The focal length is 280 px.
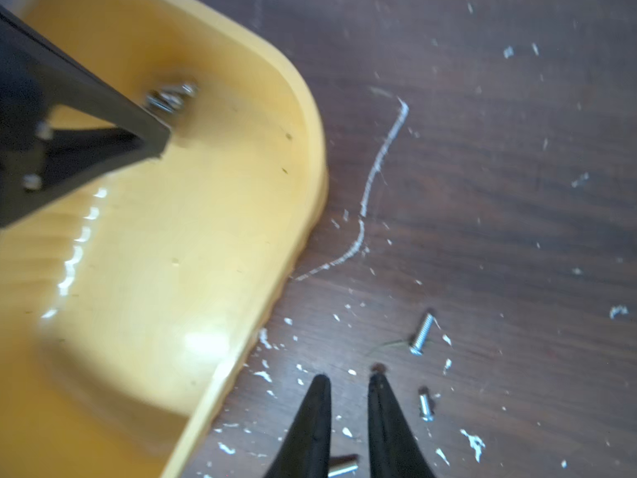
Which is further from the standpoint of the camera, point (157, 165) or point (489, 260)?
point (157, 165)

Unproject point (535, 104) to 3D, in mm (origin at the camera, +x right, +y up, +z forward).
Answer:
(124, 72, 147)

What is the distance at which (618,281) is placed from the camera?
0.139m

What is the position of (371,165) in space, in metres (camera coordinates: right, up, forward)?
(0.033, 0.042, 0.167)

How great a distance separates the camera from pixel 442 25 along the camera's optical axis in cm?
15.8

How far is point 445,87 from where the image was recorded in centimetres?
15.8

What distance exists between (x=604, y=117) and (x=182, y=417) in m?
0.307

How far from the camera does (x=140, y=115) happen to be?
13.7cm

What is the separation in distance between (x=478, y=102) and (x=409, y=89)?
0.040 m

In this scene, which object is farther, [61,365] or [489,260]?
[61,365]

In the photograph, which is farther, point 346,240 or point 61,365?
point 61,365

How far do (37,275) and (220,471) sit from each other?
17.0 cm

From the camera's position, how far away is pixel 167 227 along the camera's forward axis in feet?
0.642

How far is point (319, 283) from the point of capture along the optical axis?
6.89 inches

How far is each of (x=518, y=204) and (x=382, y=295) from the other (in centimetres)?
9.2

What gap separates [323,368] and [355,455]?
0.053 m

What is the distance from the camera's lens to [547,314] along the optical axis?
147 mm

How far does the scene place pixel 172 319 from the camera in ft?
0.642

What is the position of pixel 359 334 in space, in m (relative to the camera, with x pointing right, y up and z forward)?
(0.026, -0.054, 0.170)

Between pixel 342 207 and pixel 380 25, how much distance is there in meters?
0.105

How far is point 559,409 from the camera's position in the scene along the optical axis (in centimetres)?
14.6
